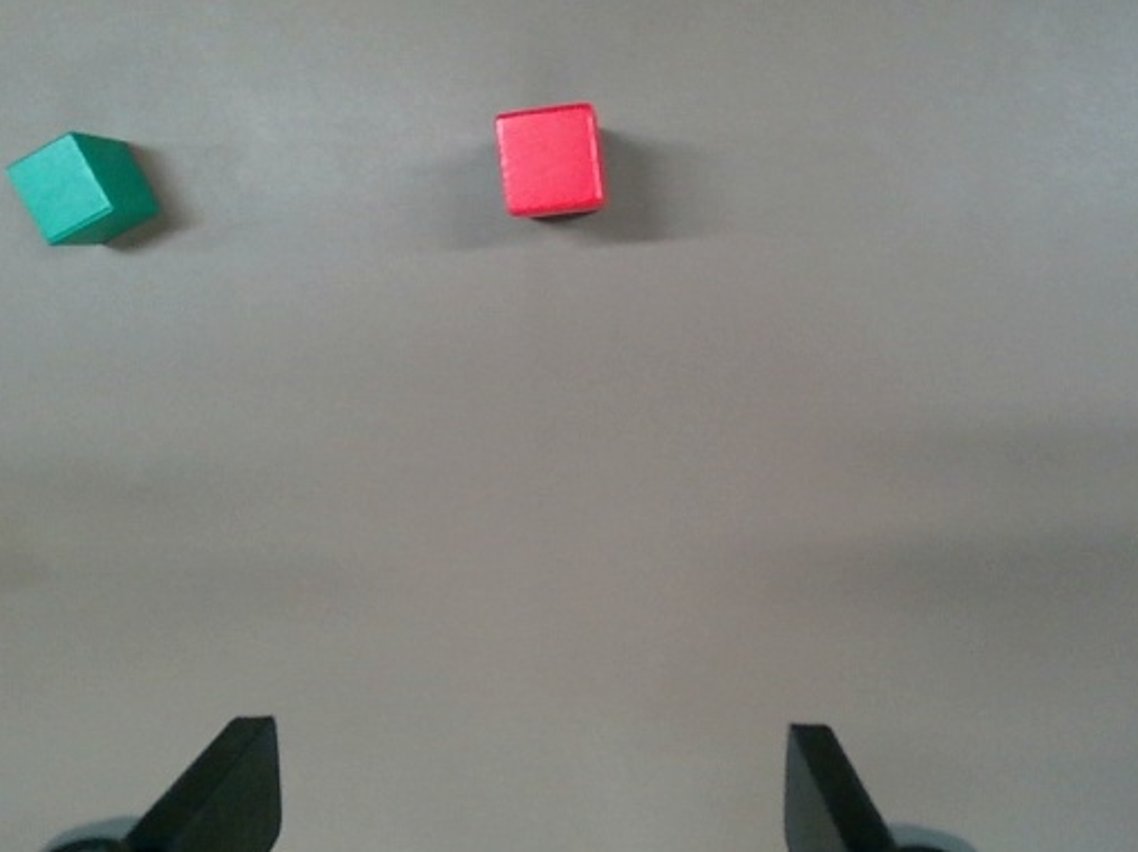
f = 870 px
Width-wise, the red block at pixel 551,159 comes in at 5cm.
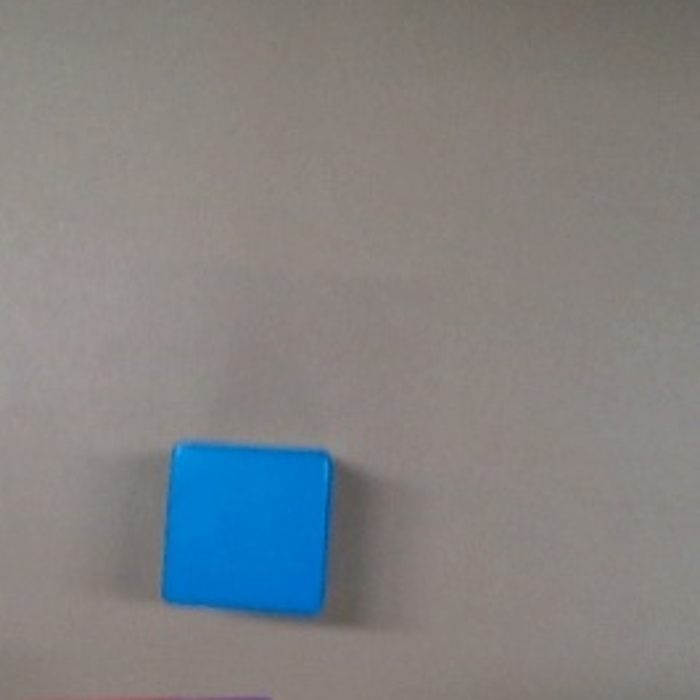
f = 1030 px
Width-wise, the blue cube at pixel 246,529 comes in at 5cm.
